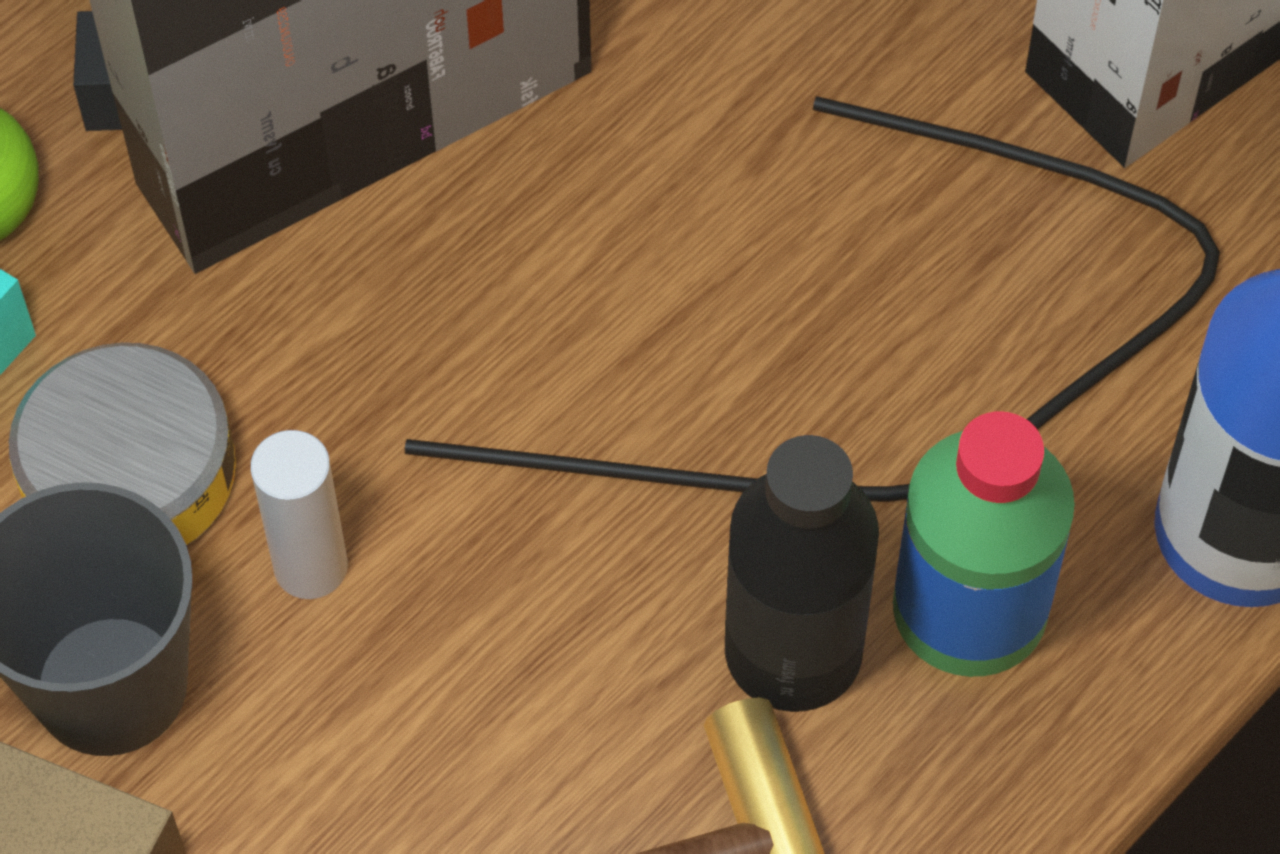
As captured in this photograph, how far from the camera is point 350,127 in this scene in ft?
4.292

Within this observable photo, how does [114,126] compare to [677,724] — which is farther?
[114,126]

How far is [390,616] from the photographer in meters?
1.254

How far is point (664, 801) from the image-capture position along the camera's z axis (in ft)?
3.992

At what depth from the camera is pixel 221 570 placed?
4.148 ft

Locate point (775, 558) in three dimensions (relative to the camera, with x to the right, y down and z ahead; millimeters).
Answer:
(48, 46, 1141)

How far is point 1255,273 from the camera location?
1.329m

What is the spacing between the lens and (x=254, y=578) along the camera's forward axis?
1.263 m

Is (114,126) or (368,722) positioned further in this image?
(114,126)

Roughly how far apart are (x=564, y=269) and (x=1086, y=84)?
0.751ft

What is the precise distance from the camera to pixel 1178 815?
2011 millimetres

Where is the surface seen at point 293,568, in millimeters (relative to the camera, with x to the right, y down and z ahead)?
(-132, 54, 1235)

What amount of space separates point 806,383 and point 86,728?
1.051 feet

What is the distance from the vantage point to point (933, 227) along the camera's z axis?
134.0 centimetres

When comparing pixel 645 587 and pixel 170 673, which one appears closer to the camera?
pixel 170 673

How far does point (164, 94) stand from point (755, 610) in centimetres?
29.7

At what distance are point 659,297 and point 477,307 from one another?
7.4 centimetres
